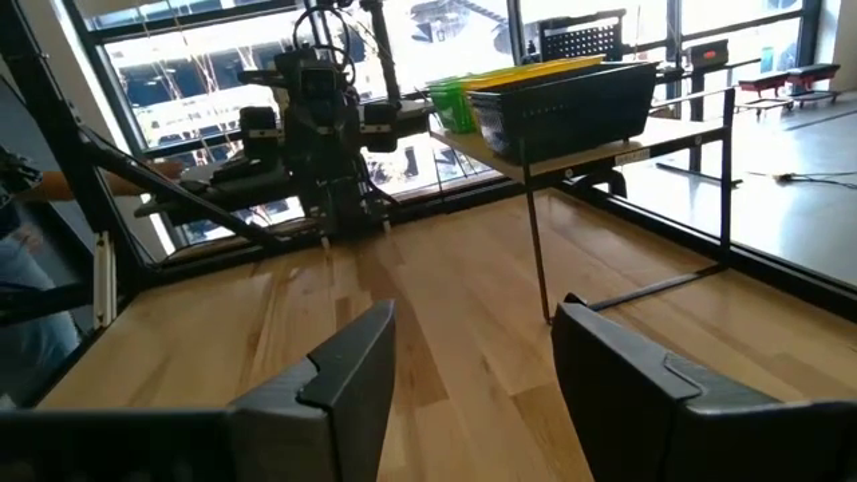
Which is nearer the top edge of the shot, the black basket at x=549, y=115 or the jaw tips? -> the black basket at x=549, y=115
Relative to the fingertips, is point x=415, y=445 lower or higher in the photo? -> lower
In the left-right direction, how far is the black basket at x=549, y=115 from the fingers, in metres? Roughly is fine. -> 0.08 to the right
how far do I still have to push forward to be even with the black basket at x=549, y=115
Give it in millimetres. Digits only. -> 284
